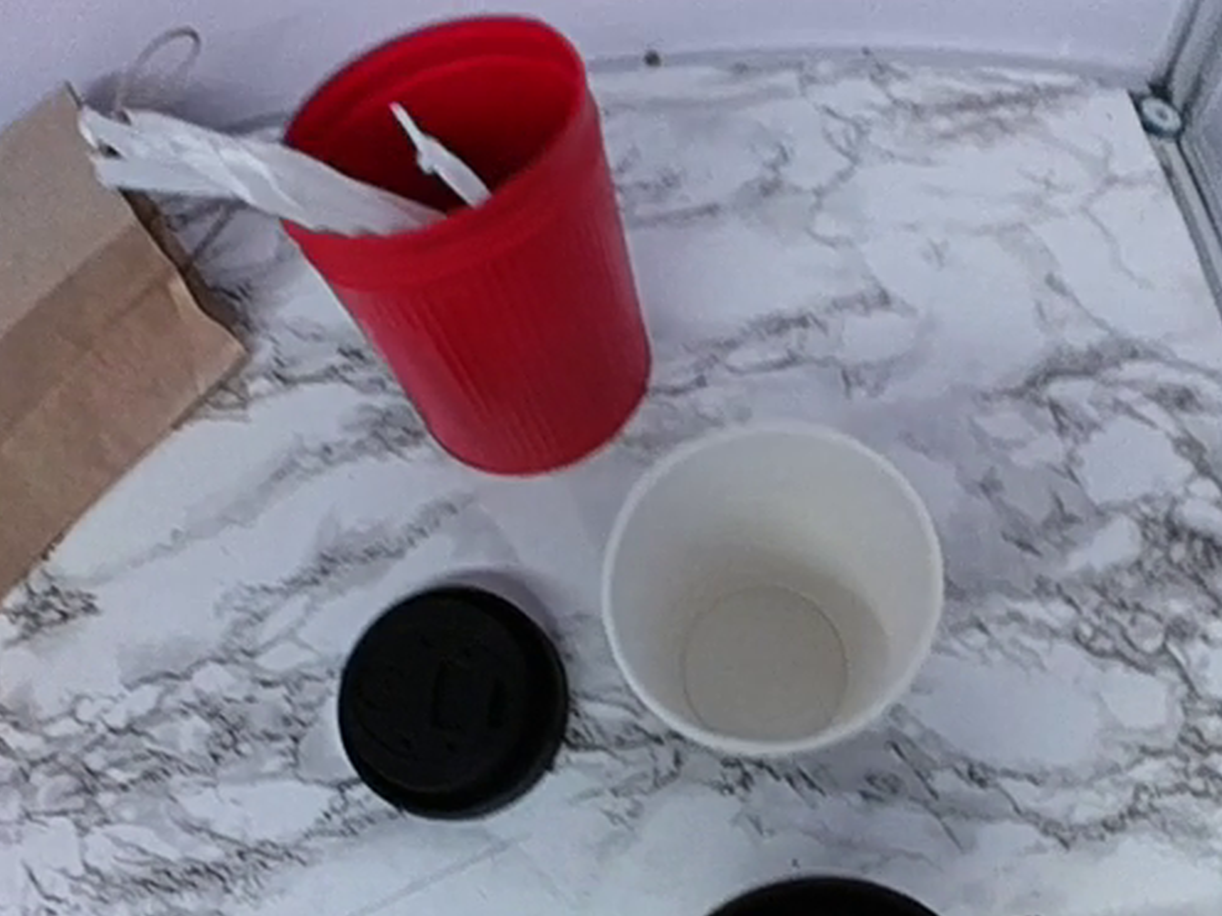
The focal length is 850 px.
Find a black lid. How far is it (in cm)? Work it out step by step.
Position in the image: (455, 685)
Edge pixels: (339, 702), (566, 702)
Span in pixels = 566 − 339 = 227 px
True span ≈ 8.6 cm
Depth = focal length × true span ÷ span in pixels = 850 × 8.6 ÷ 227 = 32.2 cm
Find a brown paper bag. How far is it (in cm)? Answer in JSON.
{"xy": [33, 339], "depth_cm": 29.8}
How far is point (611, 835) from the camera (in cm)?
30.2
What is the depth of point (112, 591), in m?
0.37
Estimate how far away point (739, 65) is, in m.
0.43
